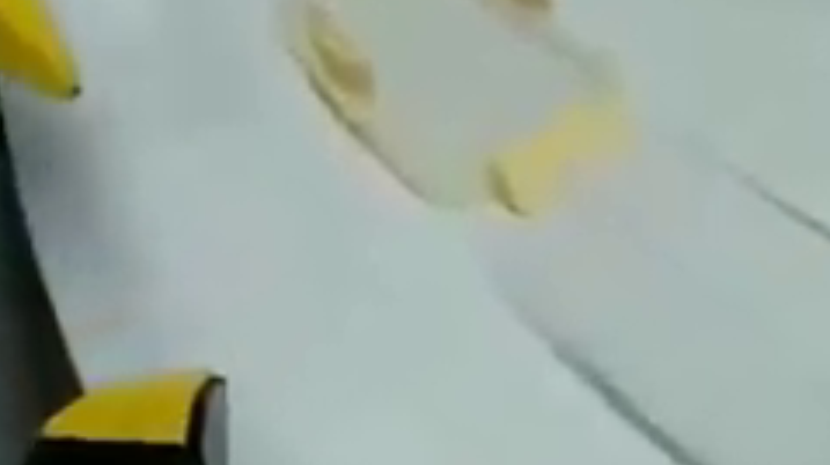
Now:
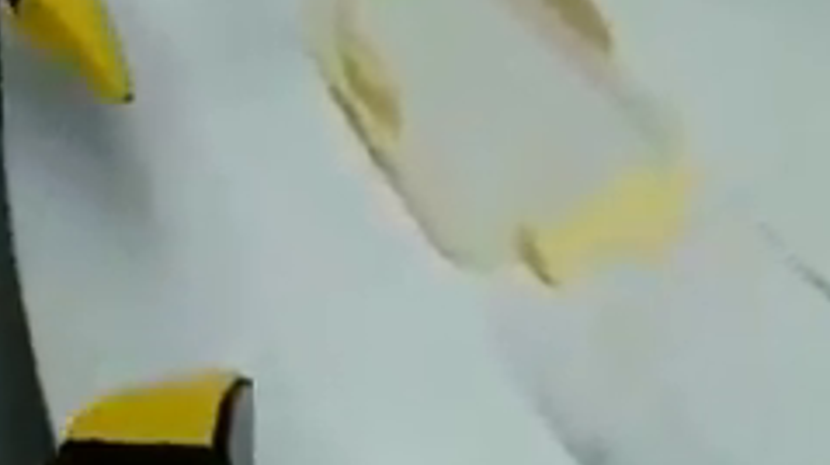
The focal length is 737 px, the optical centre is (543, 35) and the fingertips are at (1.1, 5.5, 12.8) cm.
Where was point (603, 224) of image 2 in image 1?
[564, 162]
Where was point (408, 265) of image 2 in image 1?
[387, 215]
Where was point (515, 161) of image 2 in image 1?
[478, 116]
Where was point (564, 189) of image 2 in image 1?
[525, 135]
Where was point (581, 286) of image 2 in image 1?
[550, 214]
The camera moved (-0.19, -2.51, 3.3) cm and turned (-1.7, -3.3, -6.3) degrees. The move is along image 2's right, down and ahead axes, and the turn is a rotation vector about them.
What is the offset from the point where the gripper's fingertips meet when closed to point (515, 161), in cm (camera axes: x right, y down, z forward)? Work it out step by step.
In image 1: (478, 116)
Lens distortion: small
Without the rotation = (478, 116) rotated by (1.7, 3.3, 6.3) degrees = (513, 88)
Parallax in y = 88 - 161 = -73 px
Pixels from centre = 88 - 35 = 53 px
Depth = (focal length * move down - pixels from centre * move ahead) / parallax = (737 * (-2.51) - 53 * 3.3) / (-73) = (-1849.87 - 174.9) / (-73) = -2024.77 / (-73) = 27.7 cm
Right of the camera = (x - centre x) * depth / focal length = (515 - 543) * 27.7 / 737 = -1.1 cm
Down from the camera = (y - centre y) * depth / focal length = (161 - 35) * 27.7 / 737 = 4.7 cm
From the fingertips = (right, down, depth) - fingertips = (-1.1, 4.7, 27.7) - (1.1, 5.5, 12.8) = (-2.2, -0.8, 14.9) cm
Between the fingers? no
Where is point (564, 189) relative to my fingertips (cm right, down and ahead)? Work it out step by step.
In image 1: (525, 135)
Lens distortion: small
Without the rotation = (525, 135) rotated by (1.7, 3.3, 6.3) degrees = (558, 113)
Parallax in y = 113 - 189 = -76 px
Pixels from centre = 113 - 35 = 78 px
Depth = (focal length * move down - pixels from centre * move ahead) / parallax = (737 * (-2.51) - 78 * 3.3) / (-76) = (-1849.87 - 257.4) / (-76) = -2107.27 / (-76) = 27.7 cm
Right of the camera = (x - centre x) * depth / focal length = (564 - 543) * 27.7 / 737 = 0.8 cm
Down from the camera = (y - centre y) * depth / focal length = (189 - 35) * 27.7 / 737 = 5.8 cm
From the fingertips = (right, down, depth) - fingertips = (0.8, 5.8, 27.7) - (1.1, 5.5, 12.8) = (-0.3, 0.3, 14.9) cm
Between the fingers? no
